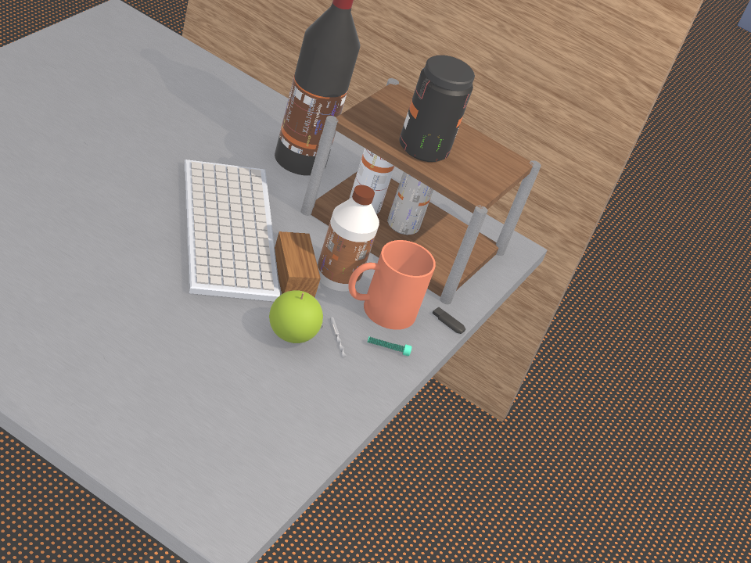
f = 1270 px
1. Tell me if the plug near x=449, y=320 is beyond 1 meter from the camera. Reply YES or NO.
YES
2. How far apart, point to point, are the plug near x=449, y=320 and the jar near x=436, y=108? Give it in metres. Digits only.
0.31
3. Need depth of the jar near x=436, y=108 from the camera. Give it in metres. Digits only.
1.80
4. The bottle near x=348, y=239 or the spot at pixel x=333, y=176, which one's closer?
bottle near x=348, y=239
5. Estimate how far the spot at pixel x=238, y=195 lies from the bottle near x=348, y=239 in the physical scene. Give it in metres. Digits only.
0.24
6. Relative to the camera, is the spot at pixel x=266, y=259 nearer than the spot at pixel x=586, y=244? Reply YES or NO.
YES
